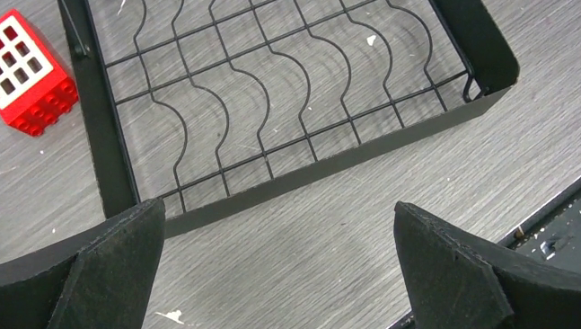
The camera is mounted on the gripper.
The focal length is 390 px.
Q1. How far does the spot at pixel (x=24, y=275) lie from the point of view of this shot? Use mm. Format: JSON
A1. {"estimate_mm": 77}

Q2. More than 500 millimeters between the camera and the spot at pixel (x=449, y=33)? Format: JSON
A2. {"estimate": false}

Q3. Depth reading at the spot at pixel (x=335, y=321)? Use mm. Format: JSON
A3. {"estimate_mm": 284}

Q4. Camera-to-spot at pixel (x=507, y=130) range? Use mm. Format: JSON
A4. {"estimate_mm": 310}

